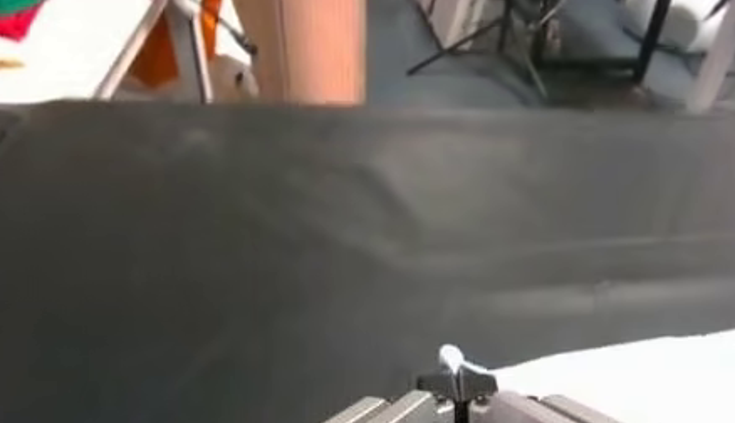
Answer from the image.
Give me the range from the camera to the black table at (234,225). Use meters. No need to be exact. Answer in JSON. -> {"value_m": 0.32}
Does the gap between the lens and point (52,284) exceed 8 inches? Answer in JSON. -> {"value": true}
